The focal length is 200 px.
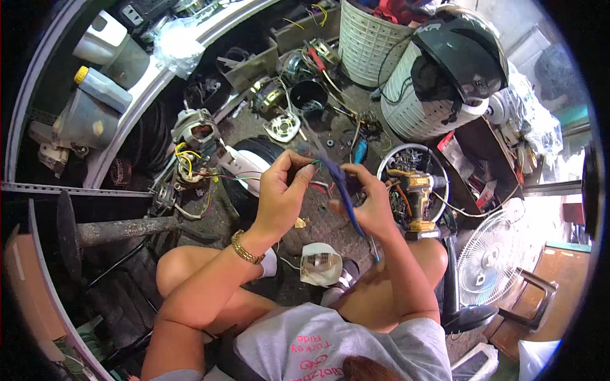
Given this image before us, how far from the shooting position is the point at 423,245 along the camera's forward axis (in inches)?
14.78

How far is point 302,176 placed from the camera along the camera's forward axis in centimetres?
26.1

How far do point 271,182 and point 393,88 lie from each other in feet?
1.725

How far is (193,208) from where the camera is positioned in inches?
29.52

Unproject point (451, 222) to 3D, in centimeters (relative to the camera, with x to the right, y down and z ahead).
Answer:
(55.5, 11.2, 54.2)

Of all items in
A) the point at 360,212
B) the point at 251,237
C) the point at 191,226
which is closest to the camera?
the point at 251,237

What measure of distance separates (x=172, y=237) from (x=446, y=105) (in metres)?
1.120

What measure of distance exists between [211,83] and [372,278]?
2.538ft

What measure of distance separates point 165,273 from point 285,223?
0.788 feet

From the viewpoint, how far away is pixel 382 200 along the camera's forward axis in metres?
0.289

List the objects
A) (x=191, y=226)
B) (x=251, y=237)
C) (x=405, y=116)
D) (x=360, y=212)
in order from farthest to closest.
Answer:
(x=191, y=226) → (x=405, y=116) → (x=360, y=212) → (x=251, y=237)

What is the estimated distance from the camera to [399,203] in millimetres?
590

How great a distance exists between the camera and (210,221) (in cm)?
74.5

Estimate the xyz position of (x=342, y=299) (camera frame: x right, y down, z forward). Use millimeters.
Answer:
(115, 278, 437)

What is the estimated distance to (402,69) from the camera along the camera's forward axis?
1.382 ft

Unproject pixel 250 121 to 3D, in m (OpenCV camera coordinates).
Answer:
(-0.190, -0.282, 0.744)

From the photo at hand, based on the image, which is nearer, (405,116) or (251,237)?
(251,237)

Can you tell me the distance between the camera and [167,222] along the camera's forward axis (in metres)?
0.627

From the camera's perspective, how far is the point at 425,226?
50.6 cm

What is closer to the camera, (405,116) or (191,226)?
(405,116)

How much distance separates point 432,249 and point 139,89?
2.865ft

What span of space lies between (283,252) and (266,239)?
1.513 ft
